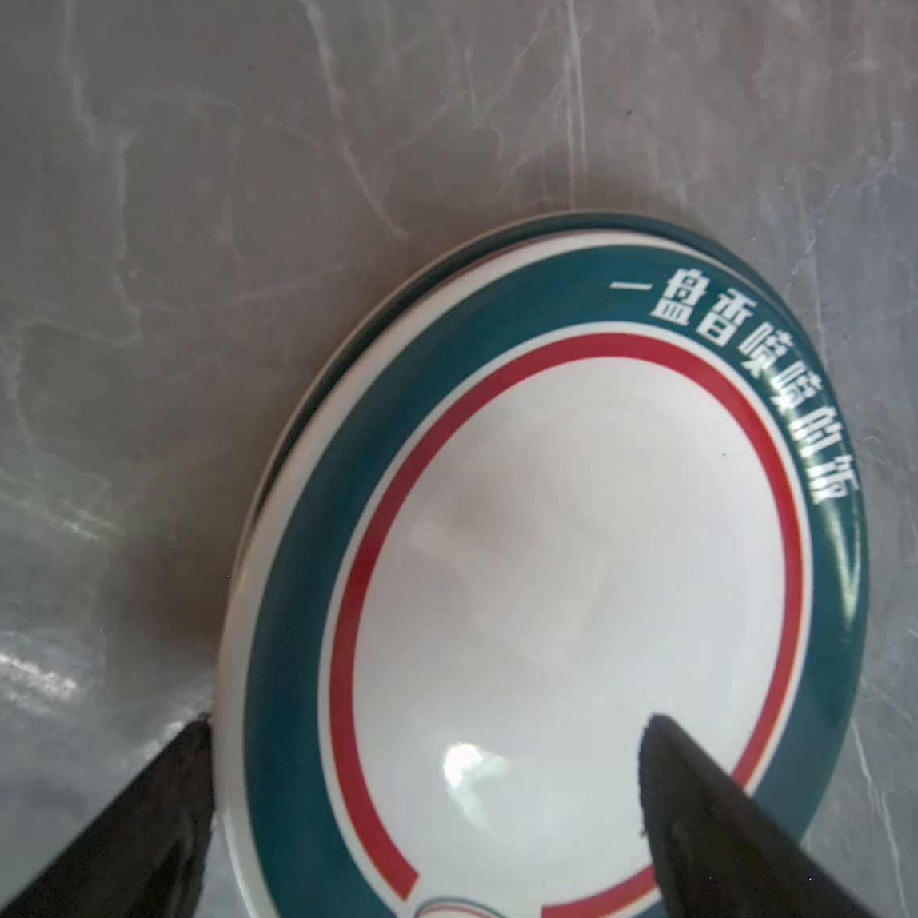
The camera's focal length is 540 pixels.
[request] Whether the teal-and-red-banded plate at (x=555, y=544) is to the gripper's right.
[reply] Yes.
[request] How much further along its pointing direction must the tool tip go to reach the level of the teal-and-red-banded plate in mm?
[reply] Estimated 49 millimetres.
[request] Find how much the teal-and-red-banded plate is above or below the end effector axis, per the wrist camera. I need it in mm.
[reply] Nudge it 6 millimetres up.
